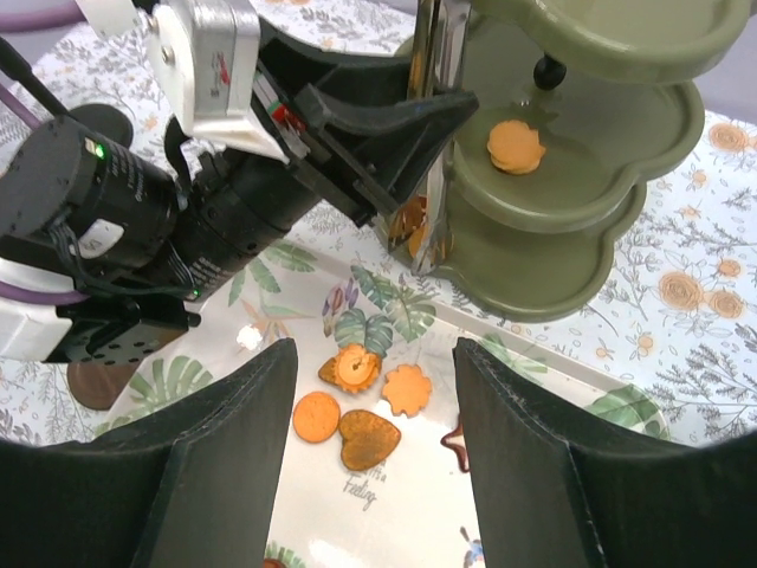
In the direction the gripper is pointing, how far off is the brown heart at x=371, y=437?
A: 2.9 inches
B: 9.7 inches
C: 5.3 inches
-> A
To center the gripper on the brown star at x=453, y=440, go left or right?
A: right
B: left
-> A
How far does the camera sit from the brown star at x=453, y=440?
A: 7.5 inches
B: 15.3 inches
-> B
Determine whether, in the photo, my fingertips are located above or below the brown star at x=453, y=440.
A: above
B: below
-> A
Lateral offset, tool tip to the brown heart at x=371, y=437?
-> left 0.2 inches
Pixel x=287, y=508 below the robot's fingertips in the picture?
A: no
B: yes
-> B
